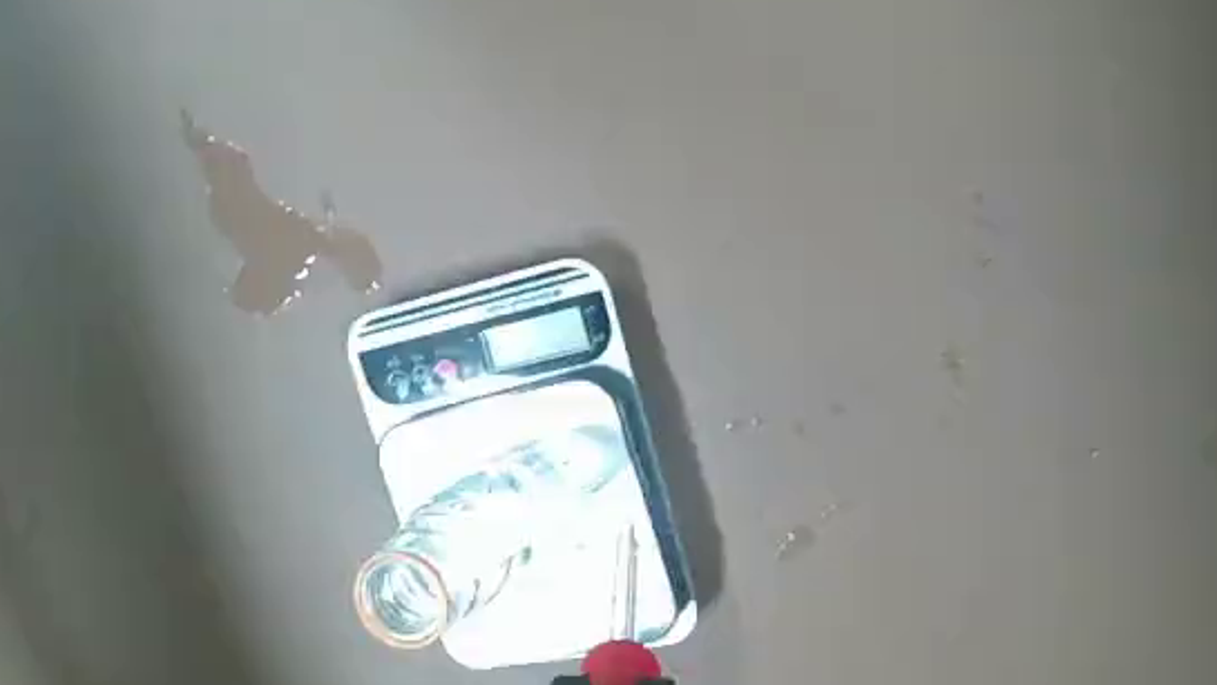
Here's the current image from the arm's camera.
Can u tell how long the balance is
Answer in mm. 201 millimetres.
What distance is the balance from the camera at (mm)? 433 millimetres.
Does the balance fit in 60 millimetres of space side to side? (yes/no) No.
